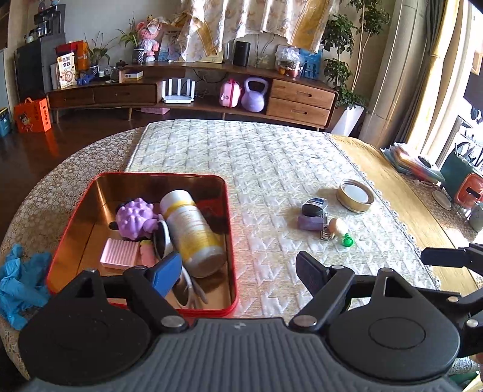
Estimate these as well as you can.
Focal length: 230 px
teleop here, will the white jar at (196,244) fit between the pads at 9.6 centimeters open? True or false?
true
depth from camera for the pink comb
23.6 centimeters
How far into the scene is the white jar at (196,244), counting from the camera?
22.2 centimeters
